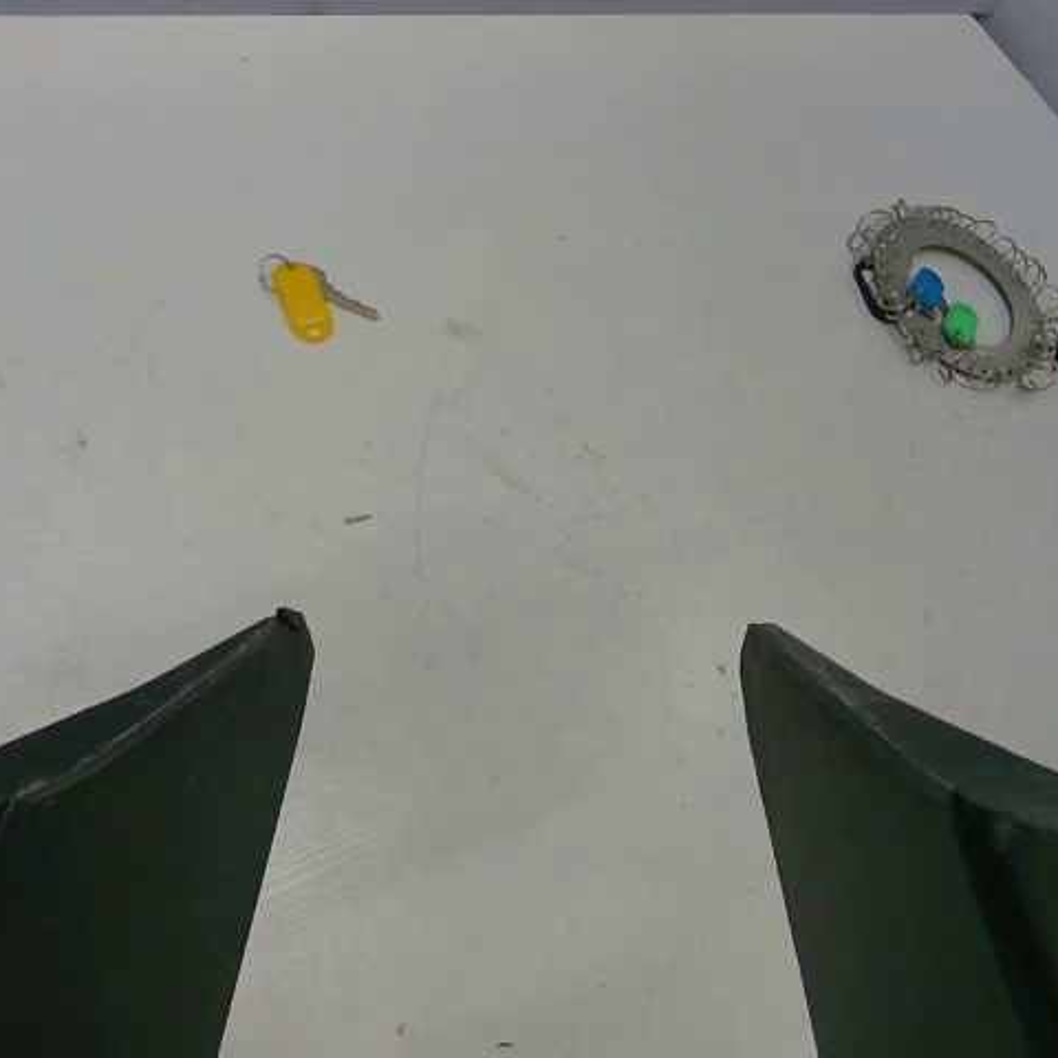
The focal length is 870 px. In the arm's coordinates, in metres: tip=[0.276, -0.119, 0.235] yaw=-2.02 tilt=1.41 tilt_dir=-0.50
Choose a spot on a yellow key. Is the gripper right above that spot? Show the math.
Yellow key: at (305, 300)
Where the gripper would land: (379, 855)
Offset right in the image ≈ -0.068 m
Offset up in the image ≈ 0.264 m
Image right, in the arm's axes = (cos(yaw), sin(yaw)) = (cos(-2.02), sin(-2.02)) = (-0.434, -0.901)
Image up, in the arm's axes = (-sin(yaw), cos(yaw)) = (0.901, -0.434)
Move = offset right * image right + offset up * image up = -0.068 * (-0.434, -0.901) + 0.264 * (0.901, -0.434) = (0.267, -0.053) m
New position = tip + move = (0.276, -0.119) + (0.267, -0.053) = (0.543, -0.172) m
Length of the move = sqrt(0.267^2 + (-0.053)^2) = 0.272 m
Lined up (within 0.02 m)? 0.272 >= 0.02, so no
